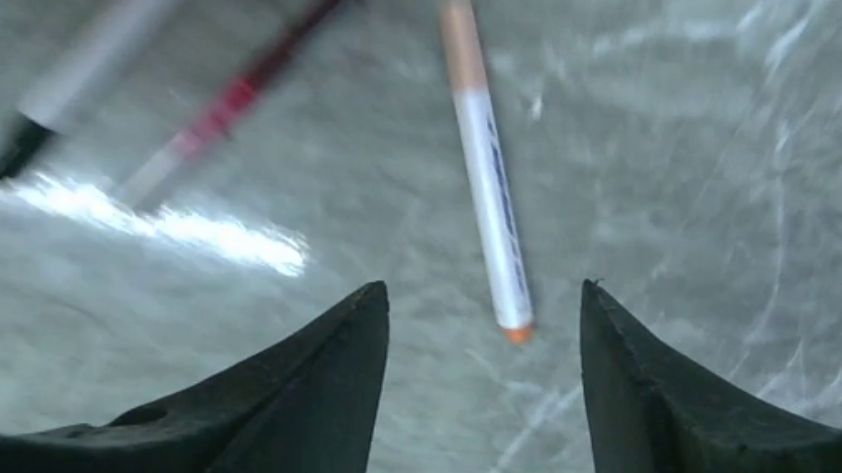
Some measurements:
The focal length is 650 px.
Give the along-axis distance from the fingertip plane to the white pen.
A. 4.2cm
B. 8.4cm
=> B
